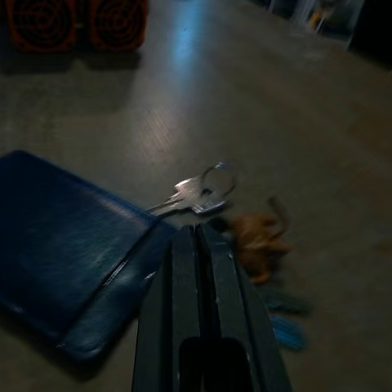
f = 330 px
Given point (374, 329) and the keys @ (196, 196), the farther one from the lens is the keys @ (196, 196).
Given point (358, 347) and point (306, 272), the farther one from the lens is point (306, 272).
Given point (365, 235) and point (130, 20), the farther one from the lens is point (130, 20).
